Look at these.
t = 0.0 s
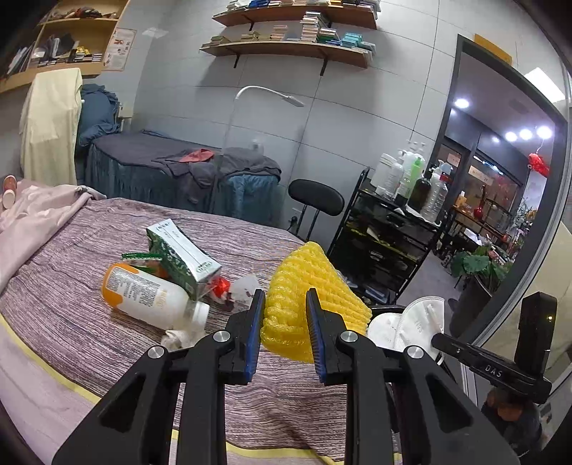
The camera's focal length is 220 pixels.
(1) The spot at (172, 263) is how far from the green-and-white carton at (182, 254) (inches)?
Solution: 0.7 inches.
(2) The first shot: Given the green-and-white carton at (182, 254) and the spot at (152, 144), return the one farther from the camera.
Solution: The spot at (152, 144).
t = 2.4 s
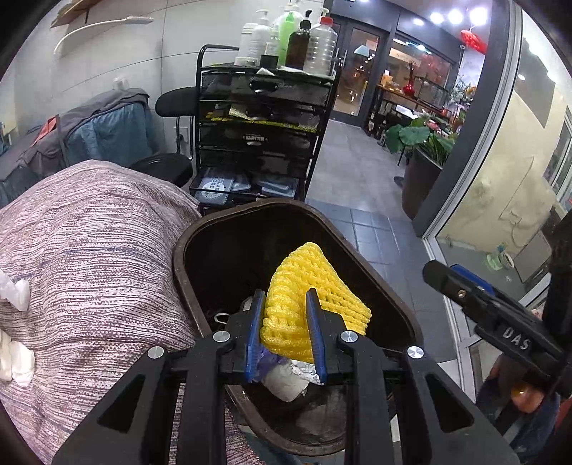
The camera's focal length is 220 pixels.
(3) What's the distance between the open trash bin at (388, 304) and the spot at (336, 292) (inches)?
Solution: 5.6 inches.
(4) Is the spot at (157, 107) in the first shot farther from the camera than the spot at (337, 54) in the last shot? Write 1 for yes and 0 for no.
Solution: 1
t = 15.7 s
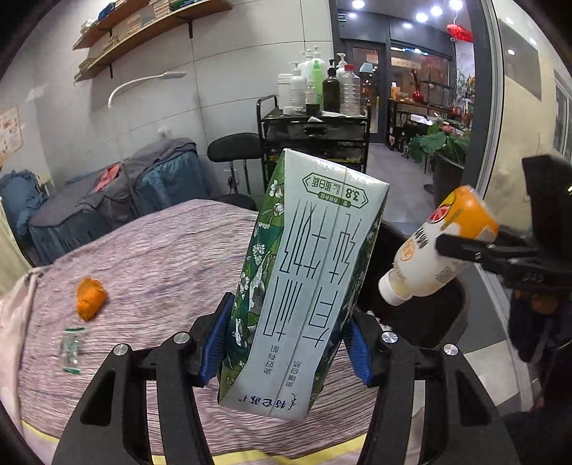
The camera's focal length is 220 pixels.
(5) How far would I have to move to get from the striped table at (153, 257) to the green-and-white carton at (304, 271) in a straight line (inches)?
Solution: 12.2 inches.
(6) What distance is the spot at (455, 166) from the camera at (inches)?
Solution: 50.6 inches.
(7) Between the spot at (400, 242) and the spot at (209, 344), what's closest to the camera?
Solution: The spot at (209, 344).
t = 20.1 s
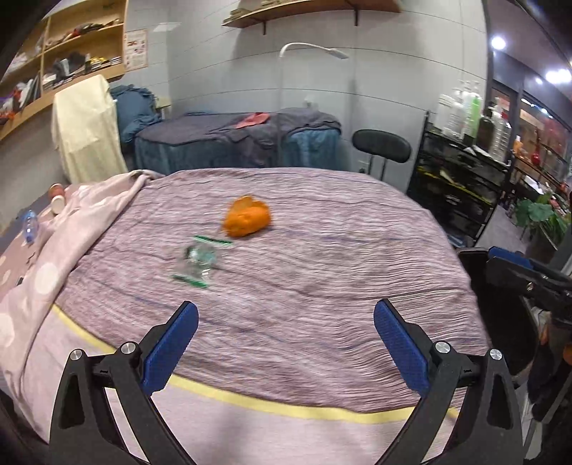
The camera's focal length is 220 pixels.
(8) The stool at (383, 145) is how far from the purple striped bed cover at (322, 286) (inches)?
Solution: 35.1 inches.
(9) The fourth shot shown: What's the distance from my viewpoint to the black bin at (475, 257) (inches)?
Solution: 13.9 inches.
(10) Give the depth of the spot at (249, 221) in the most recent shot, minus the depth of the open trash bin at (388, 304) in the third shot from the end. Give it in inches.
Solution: 2.3 inches.
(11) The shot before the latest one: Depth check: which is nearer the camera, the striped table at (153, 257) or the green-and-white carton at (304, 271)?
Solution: The green-and-white carton.
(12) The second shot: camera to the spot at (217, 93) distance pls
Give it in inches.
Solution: 17.3 inches.
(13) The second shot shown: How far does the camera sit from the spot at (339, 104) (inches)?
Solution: 132.8 inches.
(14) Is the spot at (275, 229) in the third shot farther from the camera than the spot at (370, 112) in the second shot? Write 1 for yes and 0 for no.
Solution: 0
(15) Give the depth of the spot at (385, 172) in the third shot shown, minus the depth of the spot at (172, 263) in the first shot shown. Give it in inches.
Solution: 89.7 inches.
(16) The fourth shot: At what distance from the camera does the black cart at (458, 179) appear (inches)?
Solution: 21.3 inches.
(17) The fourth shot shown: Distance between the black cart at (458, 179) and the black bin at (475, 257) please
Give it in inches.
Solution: 13.3 inches.
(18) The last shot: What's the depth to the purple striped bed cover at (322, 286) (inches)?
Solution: 10.9 inches.
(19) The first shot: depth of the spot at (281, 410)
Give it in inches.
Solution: 7.1 inches.
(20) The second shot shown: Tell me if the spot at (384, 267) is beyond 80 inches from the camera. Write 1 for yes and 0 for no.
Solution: 0
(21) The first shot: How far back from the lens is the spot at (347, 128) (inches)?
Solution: 42.2 inches.
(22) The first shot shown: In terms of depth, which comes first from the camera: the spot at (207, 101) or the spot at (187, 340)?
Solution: The spot at (187, 340).
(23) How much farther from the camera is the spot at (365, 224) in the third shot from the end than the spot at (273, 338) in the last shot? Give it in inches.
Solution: 47.3 inches.
